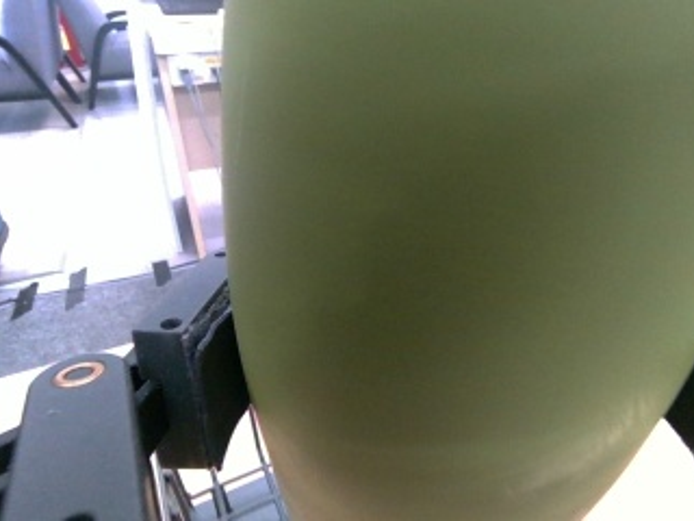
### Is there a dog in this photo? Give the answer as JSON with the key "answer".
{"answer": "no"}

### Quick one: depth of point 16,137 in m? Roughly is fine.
2.6 metres

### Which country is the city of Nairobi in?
Nairobi is in Kenya.

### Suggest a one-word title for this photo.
Closeup

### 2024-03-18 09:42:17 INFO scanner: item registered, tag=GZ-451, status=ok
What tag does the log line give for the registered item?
The tag is GZ-451.

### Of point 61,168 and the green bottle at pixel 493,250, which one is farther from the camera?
point 61,168

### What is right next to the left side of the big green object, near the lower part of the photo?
a black gripper finger

